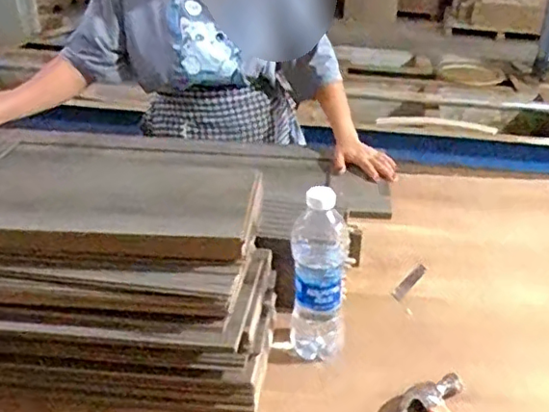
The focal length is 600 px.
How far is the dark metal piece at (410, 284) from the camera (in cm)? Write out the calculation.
Edges: (423, 265), (394, 298)
True size ~ 6.8 cm
Size in pixels = sqrt((423 - 394)**2 + (298 - 265)**2) = 44 px
Depth = focal length * true size / size in pixels = 600 * 6.8 / 44 = 92.7 cm
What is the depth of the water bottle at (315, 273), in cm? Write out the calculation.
Edges: (319, 185), (319, 360)
True size ~ 21.5 cm
Size in pixels = 360 - 185 = 175 px
Depth = focal length * true size / size in pixels = 600 * 21.5 / 175 = 73.7 cm
